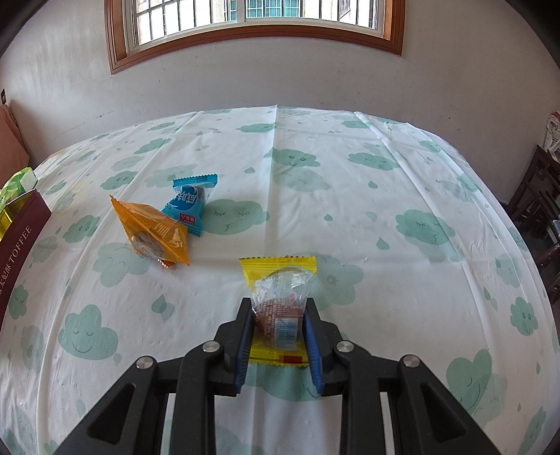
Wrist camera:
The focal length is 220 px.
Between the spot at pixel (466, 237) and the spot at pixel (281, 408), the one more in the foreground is the spot at pixel (281, 408).
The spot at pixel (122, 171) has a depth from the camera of 26 cm.
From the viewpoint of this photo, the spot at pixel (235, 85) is 92 cm away.
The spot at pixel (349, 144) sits 30 cm from the camera.
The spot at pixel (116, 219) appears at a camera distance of 19 cm.
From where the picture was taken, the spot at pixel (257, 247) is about 16 cm away.
